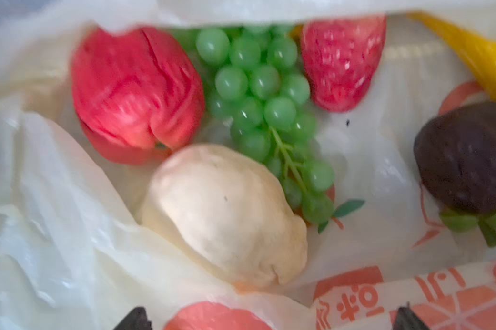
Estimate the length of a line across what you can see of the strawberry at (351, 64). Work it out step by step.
Actual span ≈ 4.4 cm
Edge pixels: (305, 69), (379, 62)
Span in pixels = √((379 - 305)² + (69 - 62)²) = 74 px
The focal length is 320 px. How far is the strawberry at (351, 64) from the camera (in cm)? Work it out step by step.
Distance from the camera = focal length · actual span / span in pixels = 320 · 4.4 / 74 = 19.0 cm
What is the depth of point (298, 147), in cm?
18.8
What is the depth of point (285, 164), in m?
0.183
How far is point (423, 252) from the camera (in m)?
0.197
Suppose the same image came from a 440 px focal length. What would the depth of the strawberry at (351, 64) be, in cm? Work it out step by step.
Distance from the camera = focal length · actual span / span in pixels = 440 · 4.4 / 74 = 26.2 cm
